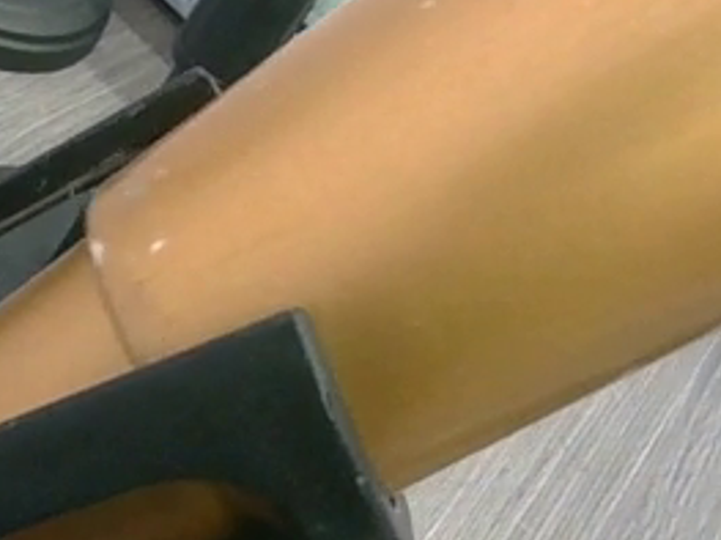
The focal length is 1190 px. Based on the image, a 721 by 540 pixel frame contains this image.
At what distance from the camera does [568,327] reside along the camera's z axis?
0.245 feet

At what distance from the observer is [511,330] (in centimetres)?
7.4

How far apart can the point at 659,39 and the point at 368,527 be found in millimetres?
32

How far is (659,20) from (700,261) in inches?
0.53

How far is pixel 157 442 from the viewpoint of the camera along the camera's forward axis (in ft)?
0.234

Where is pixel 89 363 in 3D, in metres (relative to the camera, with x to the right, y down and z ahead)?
(-0.018, 0.006, 0.076)

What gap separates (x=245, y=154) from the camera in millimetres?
76

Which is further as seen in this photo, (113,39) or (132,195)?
(113,39)

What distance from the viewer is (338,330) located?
73 millimetres

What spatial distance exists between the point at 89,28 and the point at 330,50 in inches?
16.33

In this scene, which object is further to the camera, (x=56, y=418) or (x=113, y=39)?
(x=113, y=39)

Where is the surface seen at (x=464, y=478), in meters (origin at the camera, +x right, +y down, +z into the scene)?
(0.037, 0.077, 0.454)

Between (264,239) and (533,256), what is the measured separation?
0.050ft

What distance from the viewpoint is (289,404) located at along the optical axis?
0.071 metres

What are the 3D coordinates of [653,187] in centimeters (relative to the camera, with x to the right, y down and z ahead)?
(1.5, -0.4, 7.2)

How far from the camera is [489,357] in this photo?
0.246ft

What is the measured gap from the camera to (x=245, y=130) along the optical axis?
77mm

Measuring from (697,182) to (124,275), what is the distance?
1.29 inches

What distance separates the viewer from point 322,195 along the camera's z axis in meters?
0.073
